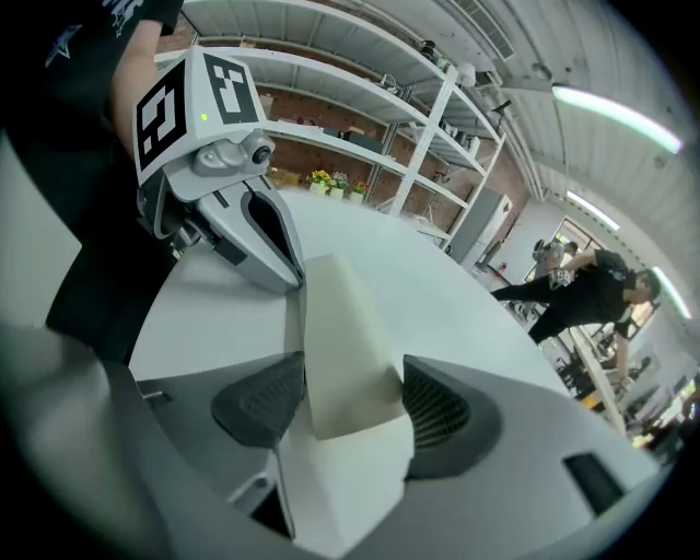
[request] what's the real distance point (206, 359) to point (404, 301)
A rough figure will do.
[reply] 22 centimeters or so.
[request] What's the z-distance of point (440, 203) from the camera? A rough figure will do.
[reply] 230 centimeters from the camera.
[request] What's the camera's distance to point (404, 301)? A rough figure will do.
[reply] Somewhere near 22 centimeters.
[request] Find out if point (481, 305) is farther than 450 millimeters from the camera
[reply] No
